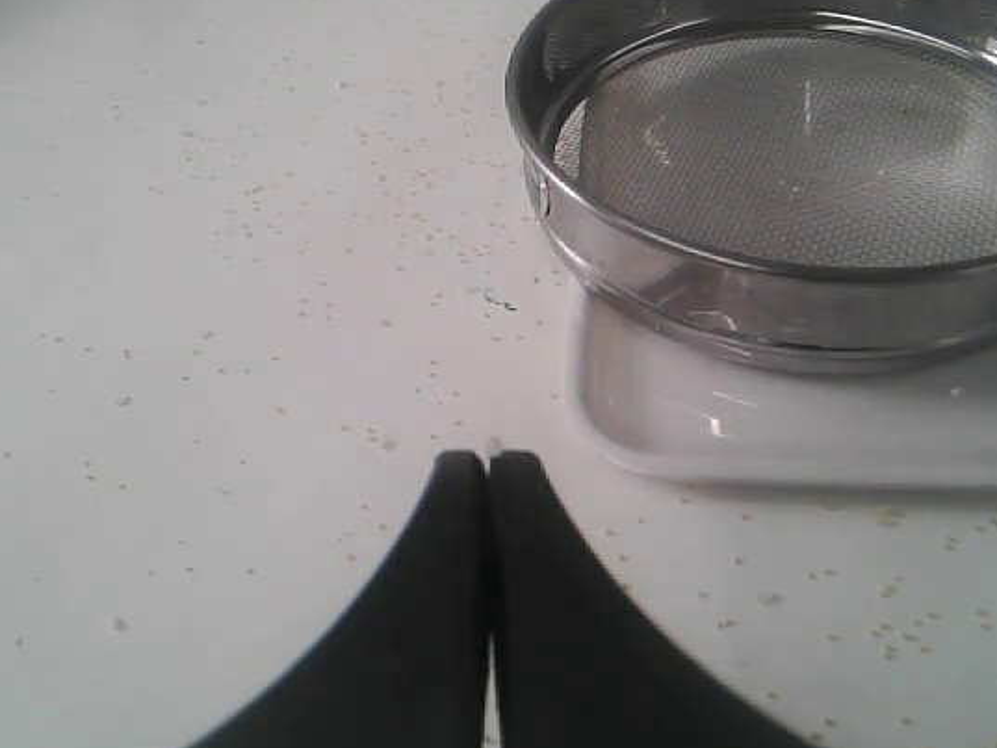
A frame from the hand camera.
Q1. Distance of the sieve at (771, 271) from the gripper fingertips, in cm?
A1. 15.2 cm.

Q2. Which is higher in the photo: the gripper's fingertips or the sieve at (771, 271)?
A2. The sieve at (771, 271).

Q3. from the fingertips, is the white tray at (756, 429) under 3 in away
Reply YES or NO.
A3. NO.

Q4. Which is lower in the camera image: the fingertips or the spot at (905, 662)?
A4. The spot at (905, 662).

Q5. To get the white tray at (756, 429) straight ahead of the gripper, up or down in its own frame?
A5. Down.

